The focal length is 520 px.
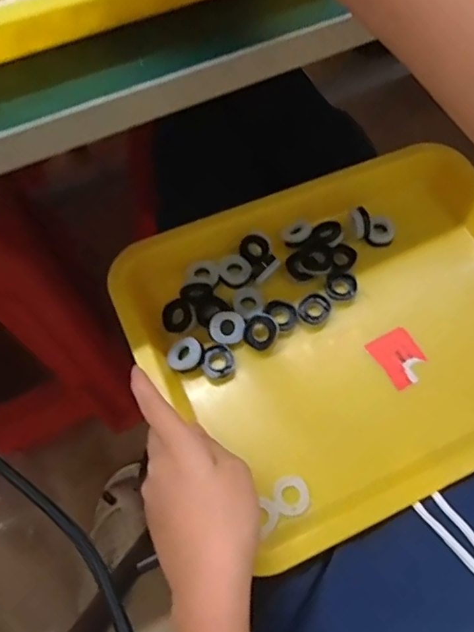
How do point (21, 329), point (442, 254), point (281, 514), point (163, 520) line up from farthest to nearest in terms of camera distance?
point (21, 329) → point (442, 254) → point (281, 514) → point (163, 520)

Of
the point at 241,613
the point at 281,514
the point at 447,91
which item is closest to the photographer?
the point at 447,91

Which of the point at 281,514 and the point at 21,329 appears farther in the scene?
the point at 21,329

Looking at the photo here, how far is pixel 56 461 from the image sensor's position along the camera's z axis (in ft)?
2.722

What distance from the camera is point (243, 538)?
286mm

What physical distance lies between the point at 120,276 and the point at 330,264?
16.8 cm

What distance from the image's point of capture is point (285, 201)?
44.7 centimetres

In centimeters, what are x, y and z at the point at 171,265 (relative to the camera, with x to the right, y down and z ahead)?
(-5.3, -4.1, 42.7)

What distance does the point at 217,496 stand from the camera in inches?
11.58

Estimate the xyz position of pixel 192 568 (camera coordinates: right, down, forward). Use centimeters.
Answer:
(-2.4, 13.8, 28.1)

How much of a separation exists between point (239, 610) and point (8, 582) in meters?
0.549

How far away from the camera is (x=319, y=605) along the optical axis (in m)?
0.311

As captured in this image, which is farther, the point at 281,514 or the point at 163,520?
the point at 281,514

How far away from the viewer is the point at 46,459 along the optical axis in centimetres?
82.0

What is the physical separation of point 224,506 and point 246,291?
0.599ft

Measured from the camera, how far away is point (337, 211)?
0.448 metres

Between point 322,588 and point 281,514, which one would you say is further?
point 281,514

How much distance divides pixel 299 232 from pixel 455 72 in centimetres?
25.0

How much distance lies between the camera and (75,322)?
0.691 metres

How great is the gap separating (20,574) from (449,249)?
67.5 cm

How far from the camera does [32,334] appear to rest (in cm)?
67.3

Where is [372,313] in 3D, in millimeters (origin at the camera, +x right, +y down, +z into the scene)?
(111, -2, 421)

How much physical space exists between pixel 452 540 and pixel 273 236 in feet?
0.889
